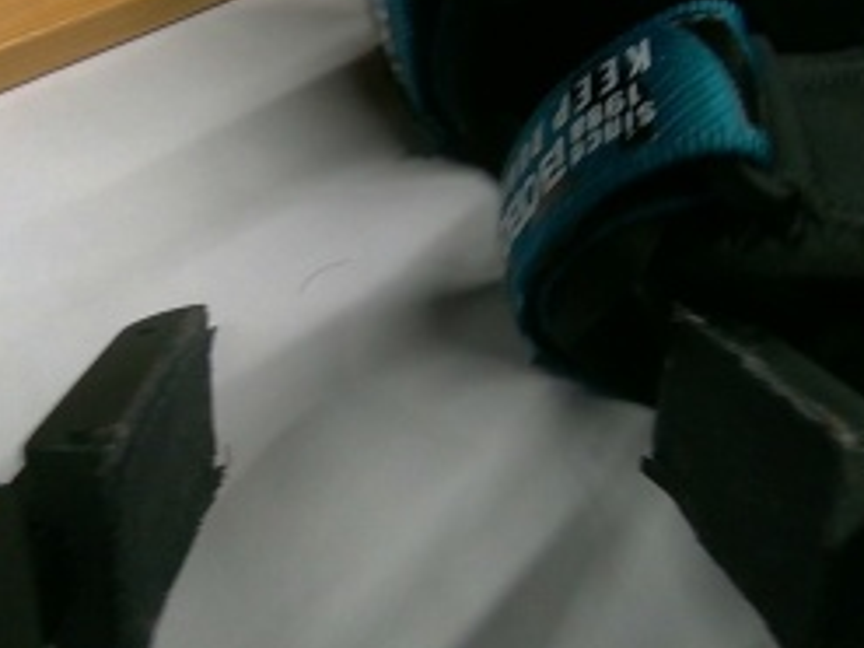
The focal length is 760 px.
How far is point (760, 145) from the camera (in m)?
0.085
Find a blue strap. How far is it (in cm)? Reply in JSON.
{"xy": [641, 113], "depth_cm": 8.9}
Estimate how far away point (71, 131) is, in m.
0.148
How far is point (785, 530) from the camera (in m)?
0.072
